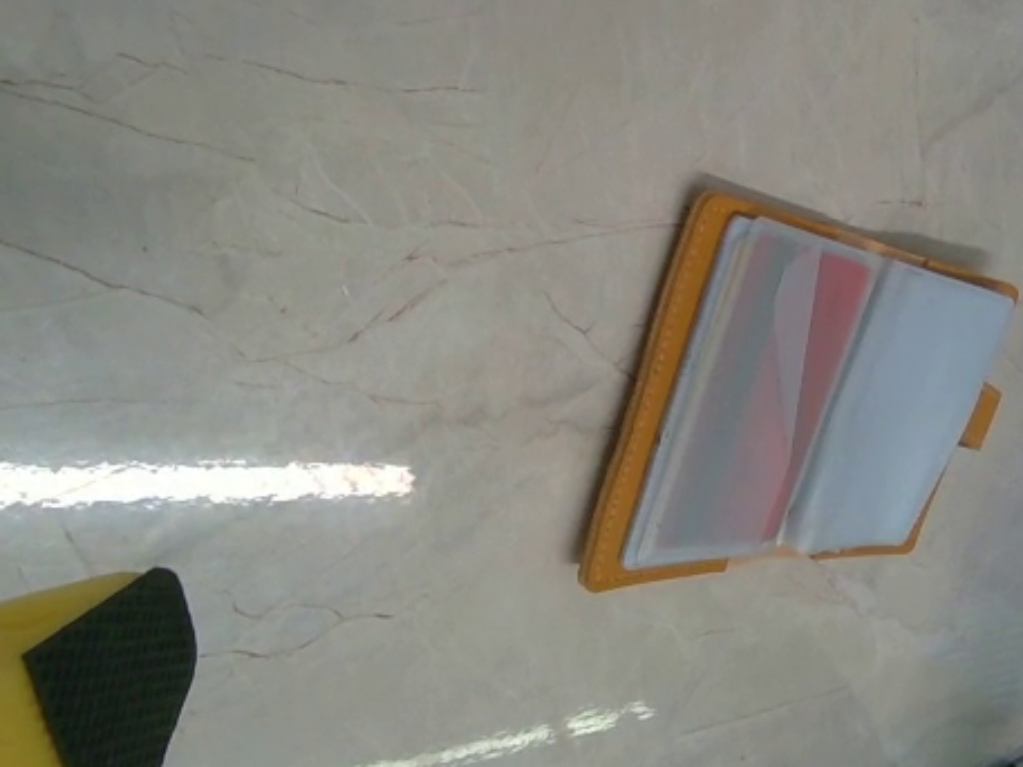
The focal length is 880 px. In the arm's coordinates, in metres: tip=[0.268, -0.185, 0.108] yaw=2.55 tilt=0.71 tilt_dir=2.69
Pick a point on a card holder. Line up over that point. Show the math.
Card holder: pixel (804, 421)
Where the gripper would land: (283, 350)
Gap right in the image ≈ 0.138 m
Gap up in the image ≈ -0.060 m
Image right, in the arm's axes = (cos(yaw), sin(yaw)) = (cos(2.55), sin(2.55)) = (-0.830, 0.558)
Image up, in the arm's axes = (-sin(yaw), cos(yaw)) = (-0.558, -0.830)
Move = gap right · image right + gap up · image up = 0.138 · (-0.830, 0.558) + (-0.060) · (-0.558, -0.830) = (-0.081, 0.127) m
Goal = tip + move = (0.268, -0.185) + (-0.081, 0.127) = (0.187, -0.058) m
Distance to move = √((-0.081)² + 0.127²) = 0.151 m
Lined up before moving (within 0.02 m)? 0.151 ≥ 0.02, so no
